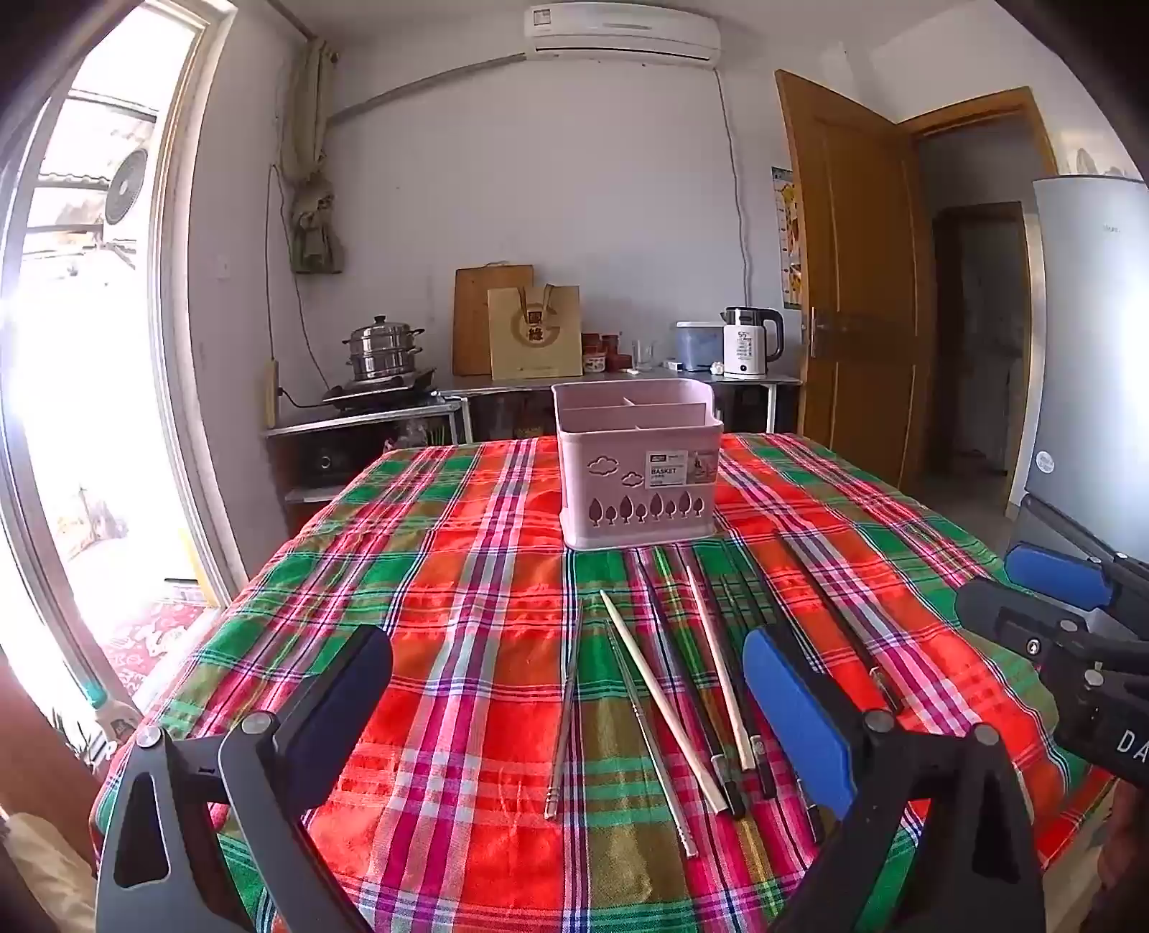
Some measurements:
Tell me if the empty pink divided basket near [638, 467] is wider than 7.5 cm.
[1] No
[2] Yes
[2]
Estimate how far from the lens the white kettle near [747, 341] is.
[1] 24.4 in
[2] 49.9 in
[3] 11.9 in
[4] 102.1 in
[2]
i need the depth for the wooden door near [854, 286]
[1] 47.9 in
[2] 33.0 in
[1]
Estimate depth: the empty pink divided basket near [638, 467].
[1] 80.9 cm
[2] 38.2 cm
[2]
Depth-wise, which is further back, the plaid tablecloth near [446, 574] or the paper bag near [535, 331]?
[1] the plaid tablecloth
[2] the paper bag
[2]
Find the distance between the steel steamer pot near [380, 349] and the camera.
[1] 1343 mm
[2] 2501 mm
[1]
